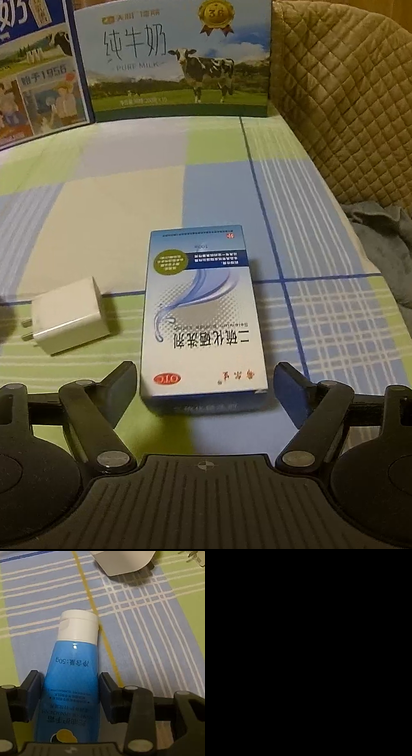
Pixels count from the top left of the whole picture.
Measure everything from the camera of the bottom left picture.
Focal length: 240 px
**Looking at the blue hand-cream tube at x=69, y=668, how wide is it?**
33 mm

